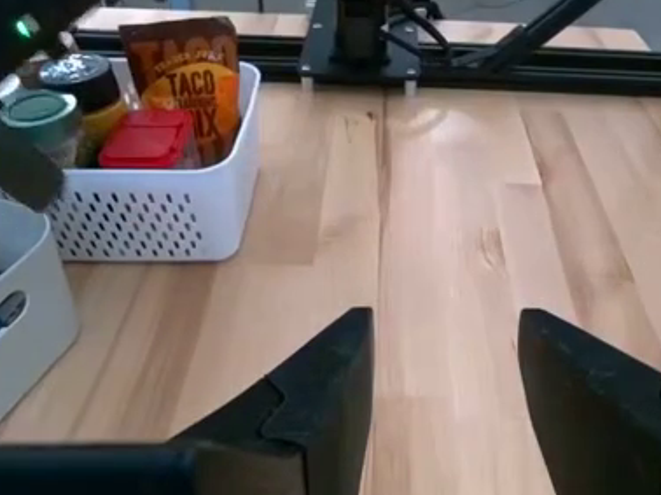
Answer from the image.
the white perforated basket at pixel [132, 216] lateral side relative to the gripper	Left.
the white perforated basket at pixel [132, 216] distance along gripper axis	24.5cm.
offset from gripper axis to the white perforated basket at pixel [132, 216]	18.0cm left and 5.3cm down.
